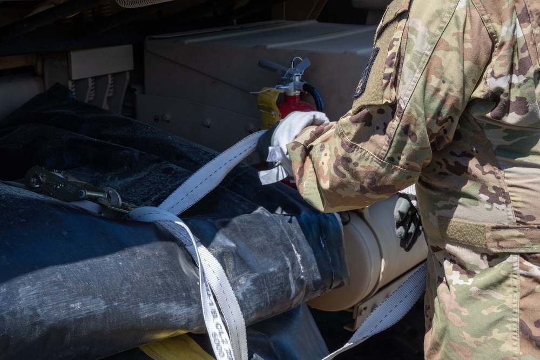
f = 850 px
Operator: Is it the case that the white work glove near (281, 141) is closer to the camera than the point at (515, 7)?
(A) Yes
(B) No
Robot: B
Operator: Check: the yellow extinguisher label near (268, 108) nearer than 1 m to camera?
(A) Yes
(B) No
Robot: B
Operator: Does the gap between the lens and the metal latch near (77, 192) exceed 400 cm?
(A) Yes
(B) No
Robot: B
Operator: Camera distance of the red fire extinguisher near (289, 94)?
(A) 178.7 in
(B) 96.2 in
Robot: B
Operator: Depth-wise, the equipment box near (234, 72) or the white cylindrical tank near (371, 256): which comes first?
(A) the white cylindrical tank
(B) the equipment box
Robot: A
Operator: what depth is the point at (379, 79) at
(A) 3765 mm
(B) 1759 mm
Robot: B
